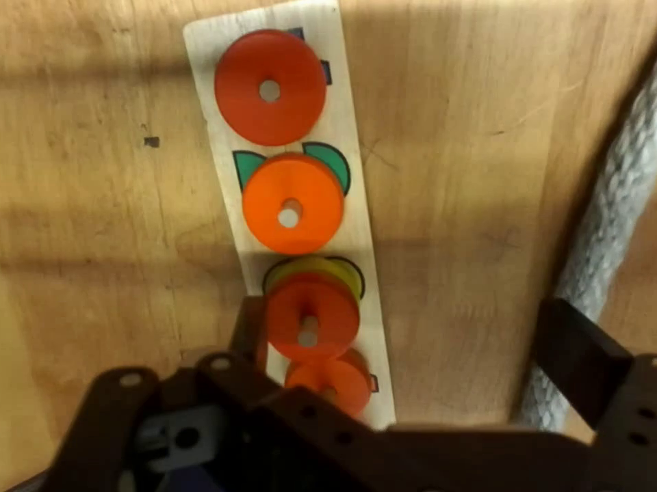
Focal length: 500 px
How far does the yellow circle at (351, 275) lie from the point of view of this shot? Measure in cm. 19.4cm
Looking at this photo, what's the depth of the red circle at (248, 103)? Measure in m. 0.163m
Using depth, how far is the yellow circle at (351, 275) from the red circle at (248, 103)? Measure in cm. 7.5cm
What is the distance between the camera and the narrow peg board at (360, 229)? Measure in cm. 19.8cm
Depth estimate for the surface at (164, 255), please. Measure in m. 0.212m
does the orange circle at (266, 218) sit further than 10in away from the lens Nope
